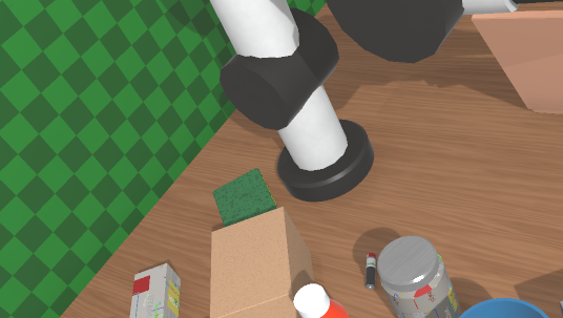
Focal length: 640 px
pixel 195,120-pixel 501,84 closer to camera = pixel 501,84
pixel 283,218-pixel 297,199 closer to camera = pixel 283,218
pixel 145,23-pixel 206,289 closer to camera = pixel 206,289
